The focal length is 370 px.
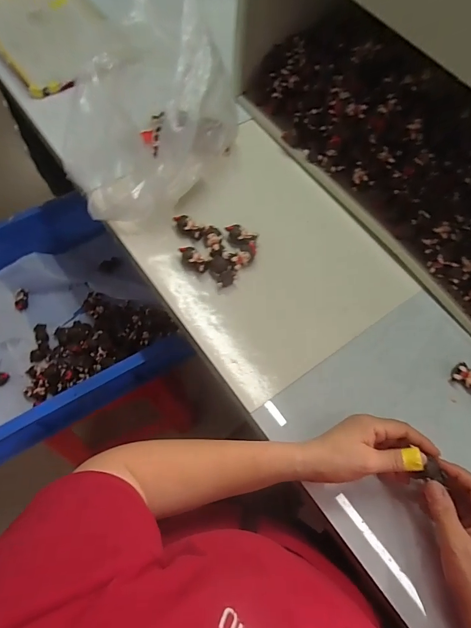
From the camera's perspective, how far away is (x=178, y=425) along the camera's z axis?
95.3 cm

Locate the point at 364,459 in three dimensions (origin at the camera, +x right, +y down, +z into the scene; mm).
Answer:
(123, 141, 354)

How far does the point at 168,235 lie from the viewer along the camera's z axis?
1.749 ft

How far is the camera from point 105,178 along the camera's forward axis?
57.6cm

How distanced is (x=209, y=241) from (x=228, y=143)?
18.4 centimetres

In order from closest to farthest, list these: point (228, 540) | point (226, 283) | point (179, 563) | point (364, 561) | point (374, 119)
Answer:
point (179, 563), point (228, 540), point (364, 561), point (226, 283), point (374, 119)

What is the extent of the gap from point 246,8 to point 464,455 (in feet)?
2.221

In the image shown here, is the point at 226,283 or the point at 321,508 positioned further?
the point at 226,283

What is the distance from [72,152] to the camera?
1.786 ft

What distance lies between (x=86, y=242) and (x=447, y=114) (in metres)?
0.696

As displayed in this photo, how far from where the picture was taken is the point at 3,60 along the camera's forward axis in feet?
2.190

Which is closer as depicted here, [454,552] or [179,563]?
[179,563]

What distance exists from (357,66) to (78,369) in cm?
68.6

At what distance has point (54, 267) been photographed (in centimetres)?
79.0

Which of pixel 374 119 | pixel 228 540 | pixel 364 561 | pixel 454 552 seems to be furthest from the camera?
pixel 374 119

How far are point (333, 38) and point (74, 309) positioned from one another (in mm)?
681

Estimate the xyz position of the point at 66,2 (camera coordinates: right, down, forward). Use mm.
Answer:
(-333, -606, 778)

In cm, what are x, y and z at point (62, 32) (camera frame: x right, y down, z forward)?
(-34.3, -55.3, 77.9)

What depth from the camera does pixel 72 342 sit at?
2.400 ft

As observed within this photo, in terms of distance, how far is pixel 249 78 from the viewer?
662 millimetres

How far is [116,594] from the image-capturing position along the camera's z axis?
159mm

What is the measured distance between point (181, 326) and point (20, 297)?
0.494 metres

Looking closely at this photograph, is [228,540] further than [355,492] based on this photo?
No
